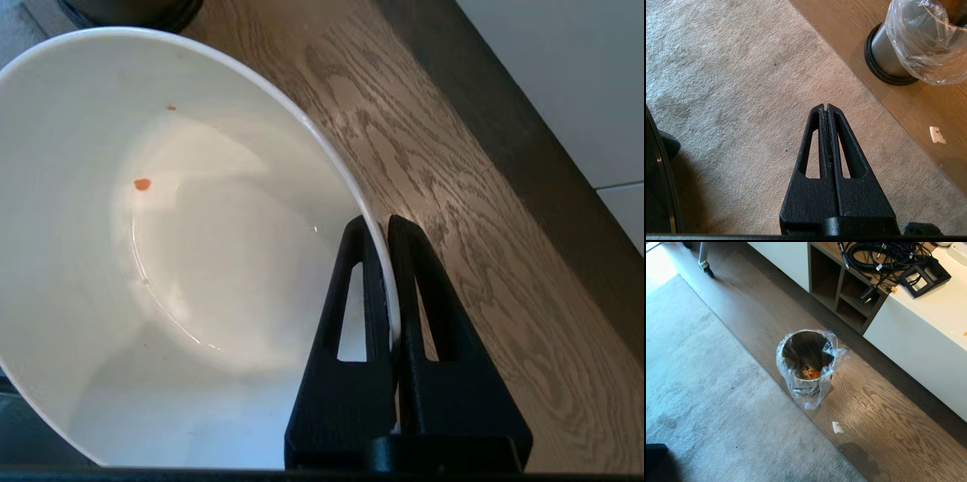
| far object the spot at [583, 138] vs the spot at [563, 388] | the spot at [563, 388] |
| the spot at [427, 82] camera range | 640 mm |
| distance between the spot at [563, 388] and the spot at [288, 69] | 637 mm |
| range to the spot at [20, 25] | 671 mm |
